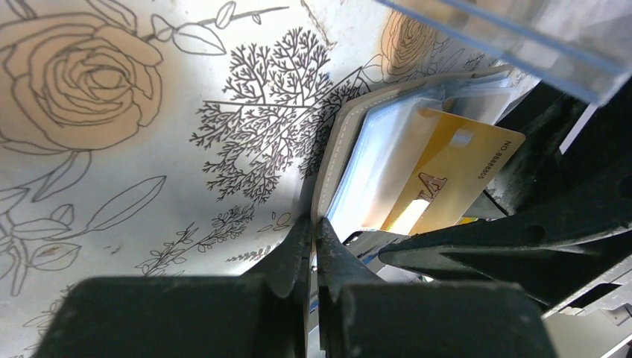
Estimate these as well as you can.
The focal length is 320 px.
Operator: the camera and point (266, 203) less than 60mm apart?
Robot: No
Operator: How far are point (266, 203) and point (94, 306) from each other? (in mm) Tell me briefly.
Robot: The direct distance between point (266, 203) and point (94, 306) works out to 89mm.
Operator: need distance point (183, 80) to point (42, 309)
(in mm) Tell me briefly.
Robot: The real-world distance between point (183, 80) and point (42, 309) is approximately 68mm.
